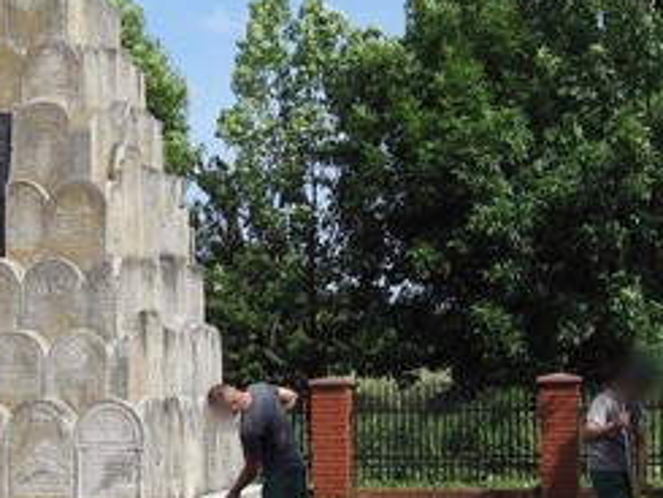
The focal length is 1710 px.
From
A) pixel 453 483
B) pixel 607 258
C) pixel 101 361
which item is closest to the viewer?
pixel 101 361

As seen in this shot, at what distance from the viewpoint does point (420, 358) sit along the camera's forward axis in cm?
3154

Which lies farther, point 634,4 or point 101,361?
point 634,4

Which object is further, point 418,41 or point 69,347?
point 418,41

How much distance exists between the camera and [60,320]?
13.3 metres

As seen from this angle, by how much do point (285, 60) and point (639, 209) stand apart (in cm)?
1048

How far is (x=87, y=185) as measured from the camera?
1333 centimetres

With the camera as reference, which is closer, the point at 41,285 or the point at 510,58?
the point at 41,285

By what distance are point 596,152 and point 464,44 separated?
12.7ft

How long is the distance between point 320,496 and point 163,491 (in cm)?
788

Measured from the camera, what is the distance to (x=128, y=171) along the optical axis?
13.9 meters

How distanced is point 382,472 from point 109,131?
9.79 meters

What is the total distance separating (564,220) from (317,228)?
6048 millimetres

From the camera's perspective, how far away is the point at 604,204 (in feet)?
96.3

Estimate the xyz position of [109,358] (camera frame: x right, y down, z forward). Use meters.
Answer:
(-1.70, 0.84, 13.03)

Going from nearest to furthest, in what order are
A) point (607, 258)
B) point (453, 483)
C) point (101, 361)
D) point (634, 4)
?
point (101, 361) < point (634, 4) < point (453, 483) < point (607, 258)

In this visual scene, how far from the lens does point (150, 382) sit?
13.4 metres

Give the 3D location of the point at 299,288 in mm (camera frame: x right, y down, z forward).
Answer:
(-640, 768, 33624)

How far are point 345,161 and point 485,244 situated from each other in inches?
154

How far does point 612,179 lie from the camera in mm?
29358

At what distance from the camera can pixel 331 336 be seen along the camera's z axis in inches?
1295

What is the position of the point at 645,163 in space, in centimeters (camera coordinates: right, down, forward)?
(514, -139, 2924)

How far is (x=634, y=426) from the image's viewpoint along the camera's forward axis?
13278 millimetres
